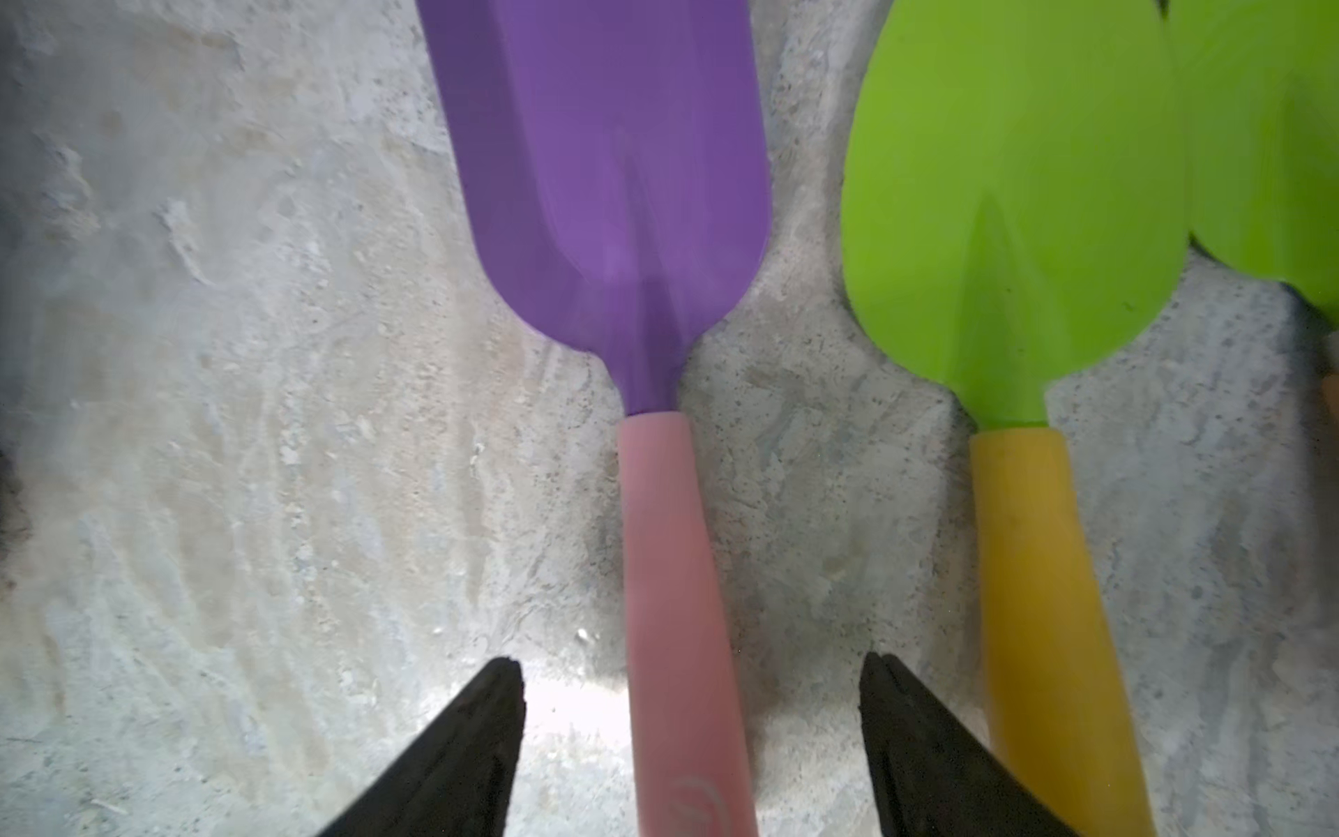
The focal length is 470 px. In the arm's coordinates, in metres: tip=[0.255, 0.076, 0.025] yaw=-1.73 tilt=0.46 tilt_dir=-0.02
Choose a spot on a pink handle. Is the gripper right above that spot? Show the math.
Pink handle: pixel (690, 757)
Spot straight below the gripper: (681, 683)
Offset right in the picture ≈ 0.003 m
Offset up in the picture ≈ -0.011 m
Picture right, in the arm's axes = (cos(yaw), sin(yaw)) = (cos(-1.73), sin(-1.73)) = (-0.159, -0.987)
Picture up, in the arm's axes = (-sin(yaw), cos(yaw)) = (0.987, -0.159)
Move = offset right * picture right + offset up * picture up = 0.003 * (-0.159, -0.987) + (-0.011) * (0.987, -0.159) = (-0.011, -0.001) m
Target = tip + move = (0.255, 0.076) + (-0.011, -0.001) = (0.244, 0.075) m
Distance to move = sqrt((-0.011)^2 + (-0.001)^2) = 0.011 m
Lined up (within 0.02 m)? 0.011 < 0.02, so yes
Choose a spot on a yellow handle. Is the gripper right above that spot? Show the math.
Yellow handle: pixel (1057, 710)
Spot straight below the gripper: (681, 683)
Offset right in the picture ≈ 0.069 m
Offset up in the picture ≈ 0.001 m
Picture right, in the arm's axes = (cos(yaw), sin(yaw)) = (cos(-1.73), sin(-1.73)) = (-0.159, -0.987)
Picture up, in the arm's axes = (-sin(yaw), cos(yaw)) = (0.987, -0.159)
Move = offset right * picture right + offset up * picture up = 0.069 * (-0.159, -0.987) + 0.001 * (0.987, -0.159) = (-0.010, -0.068) m
Target = tip + move = (0.255, 0.076) + (-0.010, -0.068) = (0.245, 0.008) m
Distance to move = sqrt((-0.010)^2 + (-0.068)^2) = 0.069 m
Lined up (within 0.02 m)? 0.069 >= 0.02, so no
